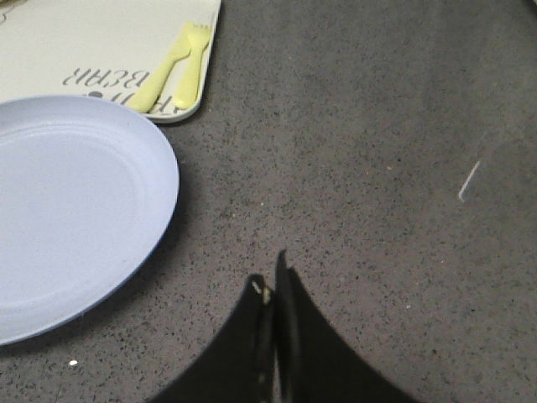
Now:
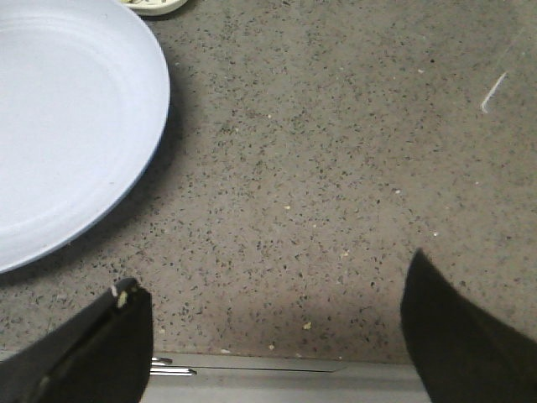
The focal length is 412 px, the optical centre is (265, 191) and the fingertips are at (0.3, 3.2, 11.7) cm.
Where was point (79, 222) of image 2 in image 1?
[94, 295]
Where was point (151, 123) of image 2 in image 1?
[161, 210]
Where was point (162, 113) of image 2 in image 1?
[171, 202]
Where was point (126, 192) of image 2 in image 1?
[137, 269]
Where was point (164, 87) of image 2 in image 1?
[173, 180]
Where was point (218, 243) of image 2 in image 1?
[215, 315]
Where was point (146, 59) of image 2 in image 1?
[159, 157]
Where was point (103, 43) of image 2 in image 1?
[123, 145]
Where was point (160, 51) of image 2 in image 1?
[171, 151]
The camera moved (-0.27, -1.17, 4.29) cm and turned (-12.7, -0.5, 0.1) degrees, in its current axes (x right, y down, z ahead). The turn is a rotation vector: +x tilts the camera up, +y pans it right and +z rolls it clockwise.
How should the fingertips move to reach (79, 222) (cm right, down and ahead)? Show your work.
In image 1: (94, 295)
Lens distortion: small
With the camera's turn undone = (94, 295) rotated by (12.7, 0.5, -0.1) degrees = (103, 202)
Parallax in x = 103 - 79 = 24 px
Pixels from centre = 103 - 265 = -162 px
Depth = (focal length * move right - pixels from centre * move ahead) / parallax = (412 * (-0.27) - (-162) * 4.29) / 24 = (-111.24 - (-694.98)) / 24 = 583.74 / 24 = 24.3 cm
Right of the camera = (x - centre x) * depth / focal length = (79 - 265) * 24.3 / 412 = -11.0 cm
Down from the camera = (y - centre y) * depth / focal length = (222 - 191) * 24.3 / 412 = 1.8 cm
From the fingertips = (right, down, depth) - fingertips = (-11.0, 1.8, 24.3) - (0.3, 3.2, 11.7) = (-11.3, -1.4, 12.6) cm
Between the fingers? no
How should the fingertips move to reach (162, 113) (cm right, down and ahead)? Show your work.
In image 1: (171, 202)
Lens distortion: small
With the camera's turn undone = (171, 202) rotated by (12.7, 0.5, -0.1) degrees = (173, 110)
Parallax in x = 173 - 162 = 11 px
Pixels from centre = 173 - 265 = -92 px
Depth = (focal length * move right - pixels from centre * move ahead) / parallax = (412 * (-0.27) - (-92) * 4.29) / 11 = (-111.24 - (-394.68)) / 11 = 283.44 / 11 = 25.8 cm
Right of the camera = (x - centre x) * depth / focal length = (162 - 265) * 25.8 / 412 = -6.5 cm
Down from the camera = (y - centre y) * depth / focal length = (113 - 191) * 25.8 / 412 = -4.9 cm
From the fingertips = (right, down, depth) - fingertips = (-6.5, -4.9, 25.8) - (0.3, 3.2, 11.7) = (-6.8, -8.1, 14.1) cm
Between the fingers? no
